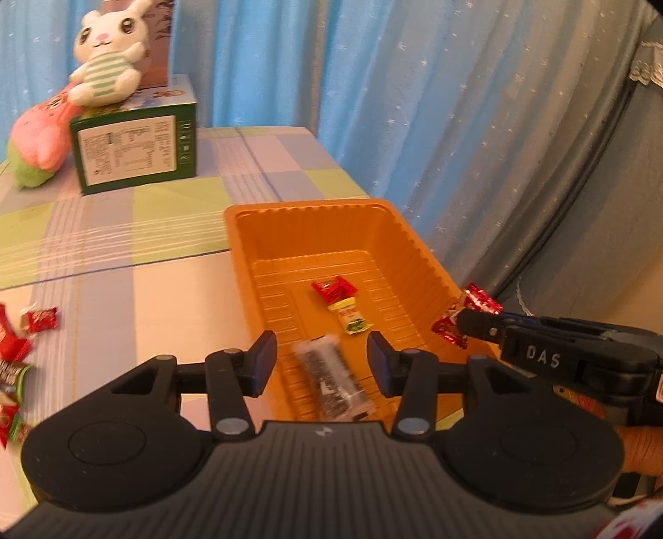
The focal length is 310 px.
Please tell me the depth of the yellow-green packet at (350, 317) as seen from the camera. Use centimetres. Close to 31.8 cm.
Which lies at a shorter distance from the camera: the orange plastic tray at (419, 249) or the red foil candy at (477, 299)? Should be the red foil candy.
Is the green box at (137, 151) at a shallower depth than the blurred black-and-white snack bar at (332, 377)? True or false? False
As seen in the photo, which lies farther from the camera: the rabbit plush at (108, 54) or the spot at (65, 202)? Probably the spot at (65, 202).
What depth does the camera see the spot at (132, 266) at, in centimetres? About 31.5 cm.
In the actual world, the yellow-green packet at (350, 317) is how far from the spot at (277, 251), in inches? 4.7 in
